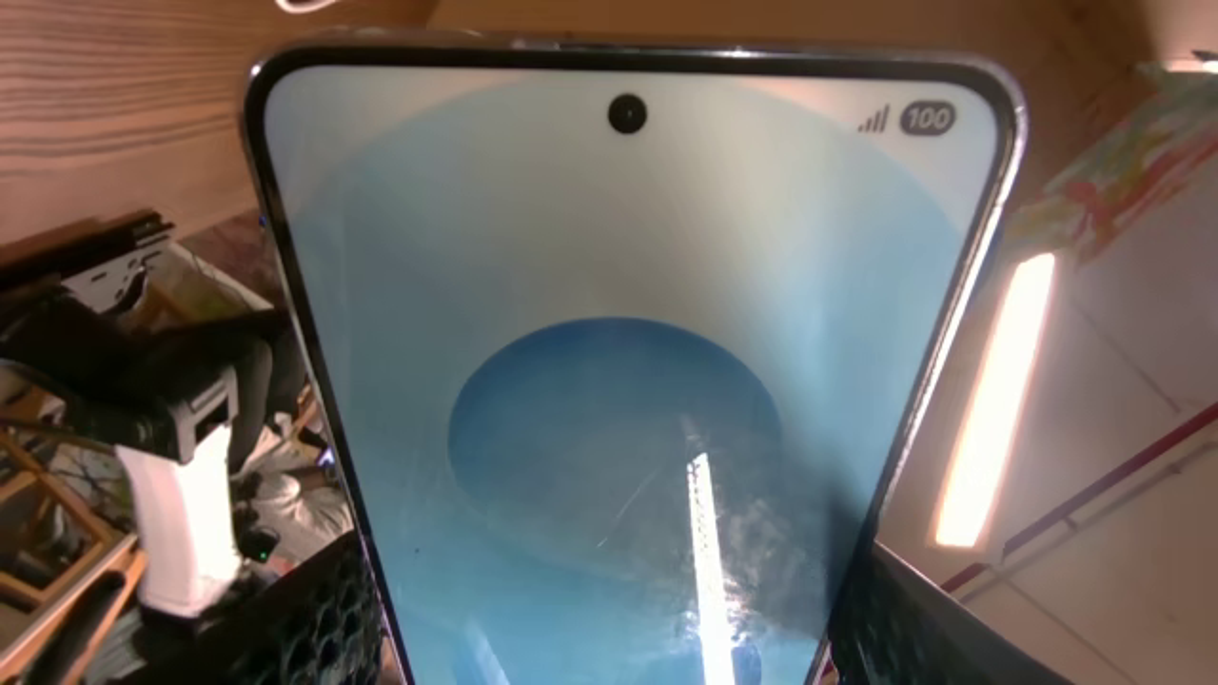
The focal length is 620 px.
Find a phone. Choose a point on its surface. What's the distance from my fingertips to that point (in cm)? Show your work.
Where the fingertips would meet: pixel (604, 563), depth ≈ 9.5 cm
Phone: pixel (632, 246), depth ≈ 6.0 cm
Ahead = object depth − fingertip depth = 6.0 − 9.5 = -3.5 cm
Right of the fingertips ≈ 0.3 cm
Down from the fingertips ≈ -4.3 cm
Total distance = √(ahead² + right² + down²) = √((-3.5)² + 0.3² + (-4.3)²) = 5.6 cm
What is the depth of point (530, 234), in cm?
6.0
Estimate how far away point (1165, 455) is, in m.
2.03
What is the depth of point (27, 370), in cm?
42.0
